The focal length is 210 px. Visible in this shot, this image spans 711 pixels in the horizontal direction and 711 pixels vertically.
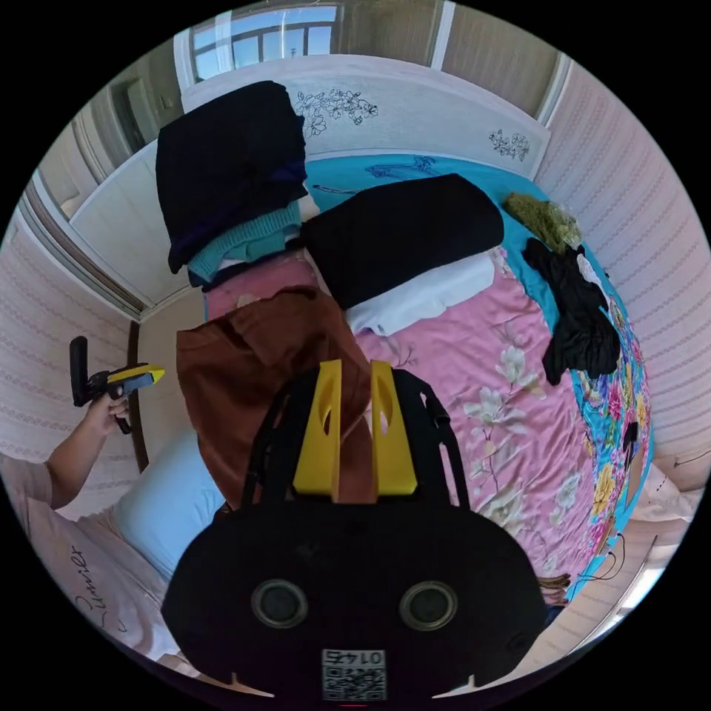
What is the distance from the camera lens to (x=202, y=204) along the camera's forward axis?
20.1 centimetres
